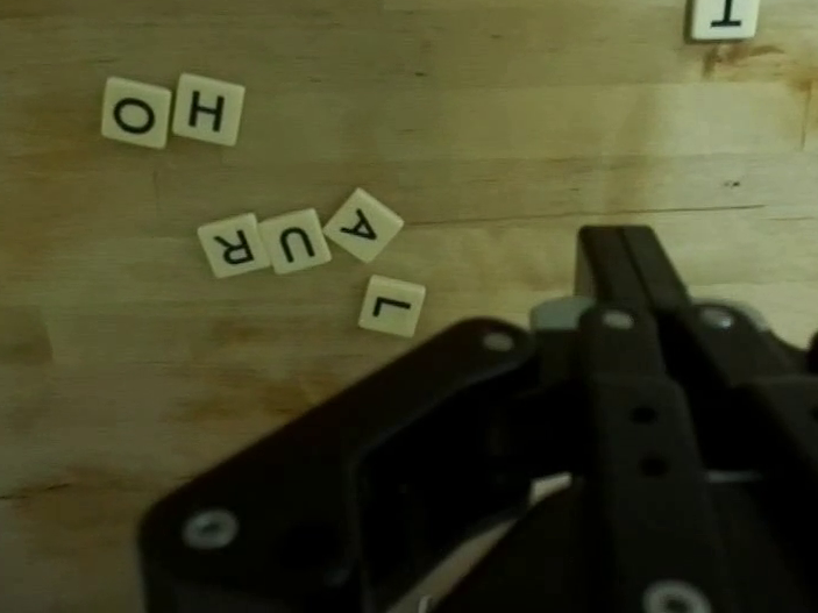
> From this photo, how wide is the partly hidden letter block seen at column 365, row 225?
19mm, roughly.
